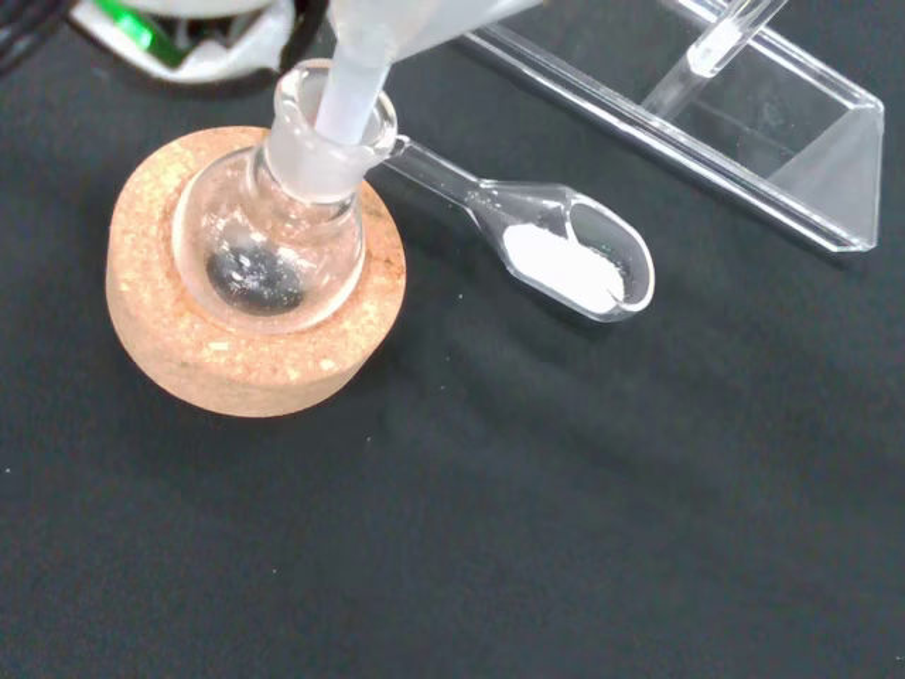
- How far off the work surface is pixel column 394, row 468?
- 0 mm
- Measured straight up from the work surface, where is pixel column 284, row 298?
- 31 mm
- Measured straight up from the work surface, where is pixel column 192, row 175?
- 32 mm
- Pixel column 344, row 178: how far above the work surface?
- 81 mm
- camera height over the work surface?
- 236 mm
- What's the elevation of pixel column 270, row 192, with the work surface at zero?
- 66 mm
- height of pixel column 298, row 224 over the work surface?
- 59 mm
